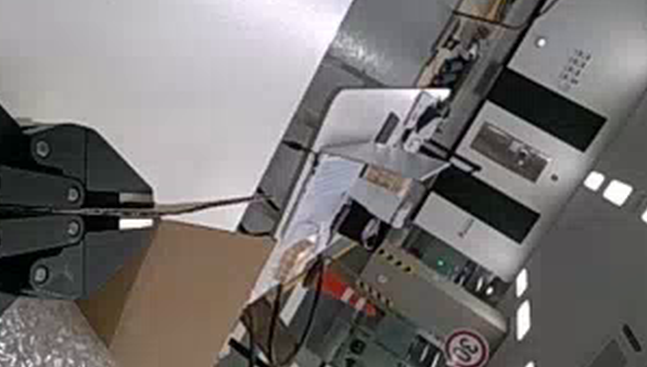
Depth of point x=617, y=283 from the viewer? No need to be exact.

Approx. 4.6 m.

What is the depth value of point x=276, y=255? No need to be exact.

Approx. 1.2 m.

Which is farther away in this picture, point x=168, y=81 or point x=389, y=365?

Point x=389, y=365.

Find the distance between point x=476, y=129 and point x=276, y=255. No need to be exact.

Approx. 9.8 m.

I want to know how far point x=476, y=129 is from the camera. No need to be exact.

Approx. 10.3 m.

Any idea how far point x=441, y=209 is from point x=617, y=283? No need to be exact.

Approx. 6.2 m.

is point x=441, y=209 further away than 30 m from cam

Nope.

